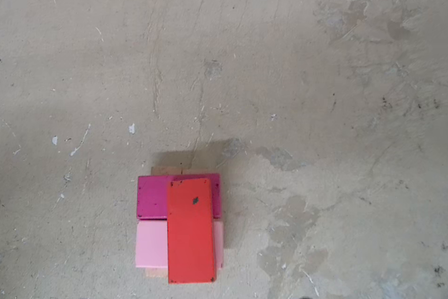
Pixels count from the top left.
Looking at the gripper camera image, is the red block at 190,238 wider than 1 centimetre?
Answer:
yes
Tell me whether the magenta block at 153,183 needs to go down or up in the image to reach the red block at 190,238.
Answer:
down
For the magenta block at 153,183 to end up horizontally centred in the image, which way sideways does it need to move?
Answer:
right
